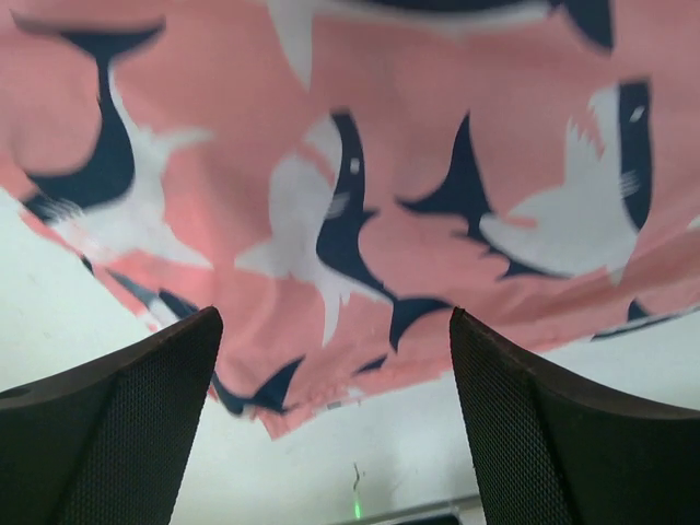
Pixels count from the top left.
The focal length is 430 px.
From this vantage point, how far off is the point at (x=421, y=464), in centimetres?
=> 34.1 cm
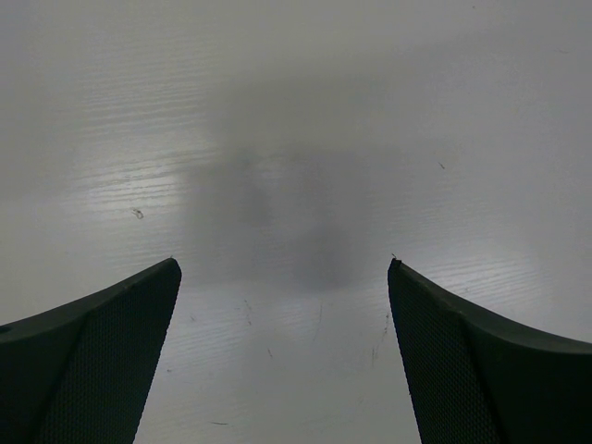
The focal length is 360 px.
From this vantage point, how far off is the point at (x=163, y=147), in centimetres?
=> 23.3 cm
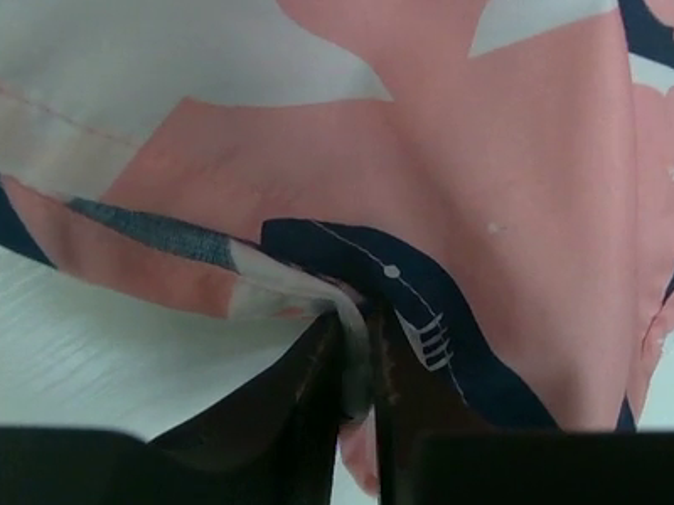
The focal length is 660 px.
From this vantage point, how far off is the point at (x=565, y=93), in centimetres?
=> 13.5 cm
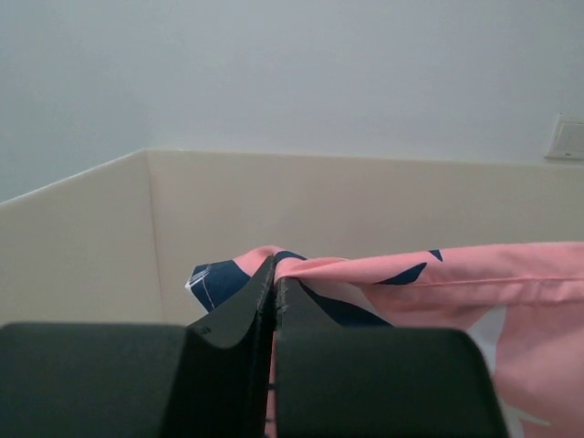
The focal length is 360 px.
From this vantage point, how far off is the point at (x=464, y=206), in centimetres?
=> 72.9 cm
